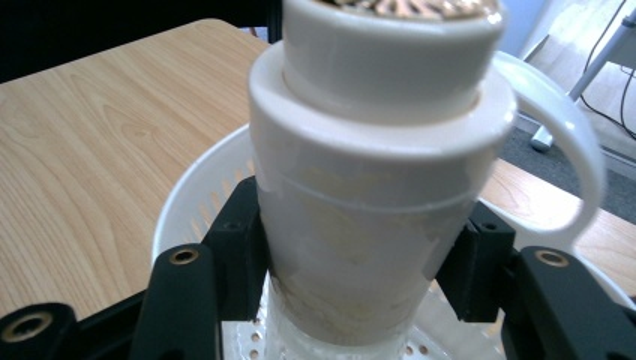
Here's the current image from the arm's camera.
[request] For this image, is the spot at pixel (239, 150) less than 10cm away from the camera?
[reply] nope
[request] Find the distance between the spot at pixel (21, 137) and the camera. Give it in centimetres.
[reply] 27.8
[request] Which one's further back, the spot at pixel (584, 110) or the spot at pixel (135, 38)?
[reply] spot at pixel (584, 110)
